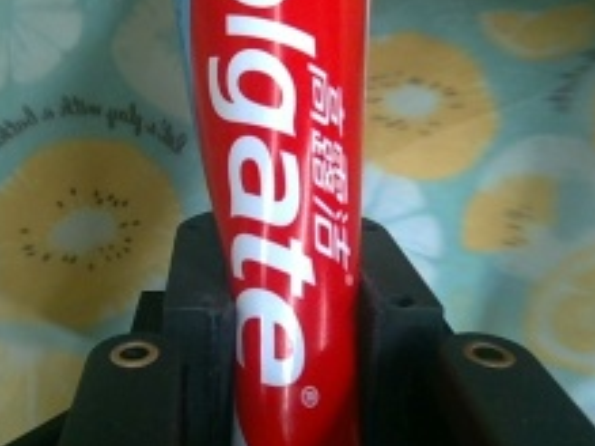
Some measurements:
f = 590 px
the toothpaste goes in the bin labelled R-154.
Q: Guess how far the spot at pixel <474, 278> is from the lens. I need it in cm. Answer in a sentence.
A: From the viewpoint of this photo, the spot at pixel <474, 278> is 15.9 cm away.
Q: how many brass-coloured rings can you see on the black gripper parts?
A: two
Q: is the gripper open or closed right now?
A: closed on the tube
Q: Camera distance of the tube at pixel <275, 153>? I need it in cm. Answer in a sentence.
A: The camera depth at the tube at pixel <275, 153> is 7.6 cm.
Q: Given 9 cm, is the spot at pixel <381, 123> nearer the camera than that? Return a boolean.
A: false
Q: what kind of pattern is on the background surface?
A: fruit slices
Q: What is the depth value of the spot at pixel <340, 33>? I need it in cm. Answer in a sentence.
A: The distance between the lens and the spot at pixel <340, 33> is 7.8 cm.
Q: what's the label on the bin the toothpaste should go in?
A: the toothpaste should go in the bin labelled R-154.
